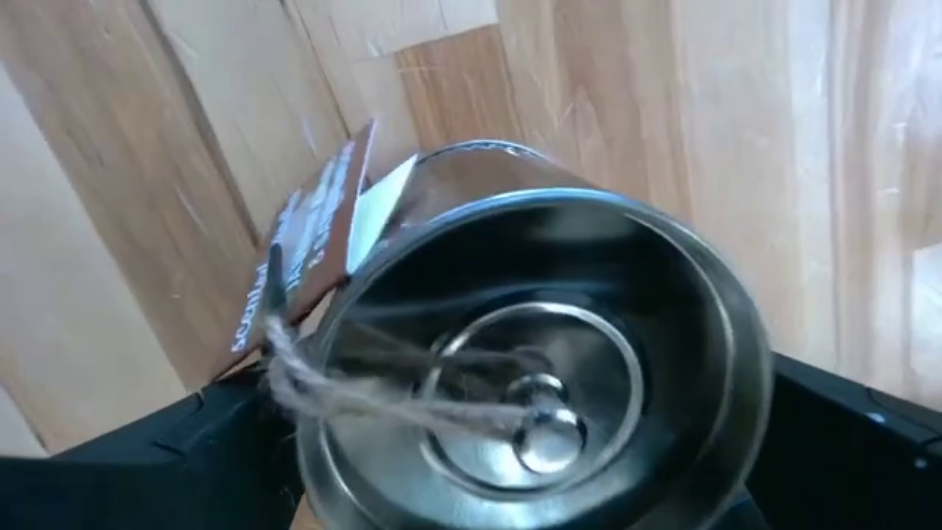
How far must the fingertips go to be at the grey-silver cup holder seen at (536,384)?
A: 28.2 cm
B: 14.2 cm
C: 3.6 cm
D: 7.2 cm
C: 3.6 cm
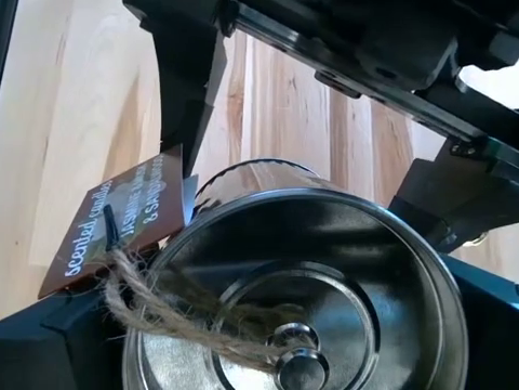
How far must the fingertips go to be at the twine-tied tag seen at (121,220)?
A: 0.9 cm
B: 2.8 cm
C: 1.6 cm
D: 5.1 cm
D: 5.1 cm
